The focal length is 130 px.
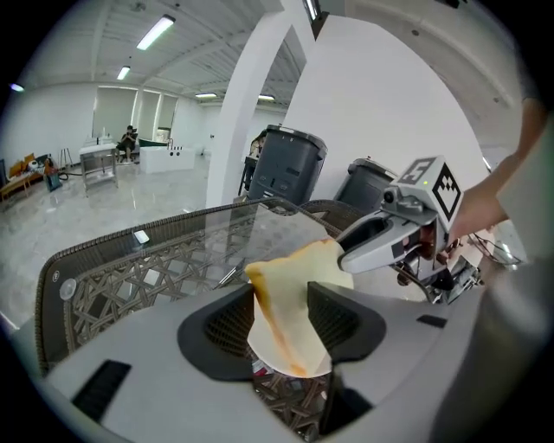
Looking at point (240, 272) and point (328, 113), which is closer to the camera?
point (240, 272)

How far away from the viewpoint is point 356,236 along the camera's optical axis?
18.9 centimetres

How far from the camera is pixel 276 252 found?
0.280m

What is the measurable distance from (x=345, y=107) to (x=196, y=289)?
7.050 feet

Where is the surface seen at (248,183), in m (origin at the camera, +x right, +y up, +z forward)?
(-0.686, 0.805, 2.748)

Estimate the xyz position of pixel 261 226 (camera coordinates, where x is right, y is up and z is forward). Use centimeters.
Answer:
(-4.7, -1.4, 33.2)

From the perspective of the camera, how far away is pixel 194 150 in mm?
3349

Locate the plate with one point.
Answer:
(275, 363)

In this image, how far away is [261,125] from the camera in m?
4.082

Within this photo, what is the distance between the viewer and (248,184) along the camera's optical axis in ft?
9.037

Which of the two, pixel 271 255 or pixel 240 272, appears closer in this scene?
pixel 240 272

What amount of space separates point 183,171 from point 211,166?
2894 mm

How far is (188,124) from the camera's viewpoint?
167.04 inches

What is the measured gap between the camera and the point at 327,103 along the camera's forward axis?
1.327 meters

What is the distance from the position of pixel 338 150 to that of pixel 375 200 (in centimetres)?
95.2

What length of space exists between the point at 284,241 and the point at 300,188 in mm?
908

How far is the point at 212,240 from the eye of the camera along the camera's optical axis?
9.43 inches

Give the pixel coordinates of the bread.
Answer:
(290, 298)

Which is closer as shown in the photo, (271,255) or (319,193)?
(271,255)
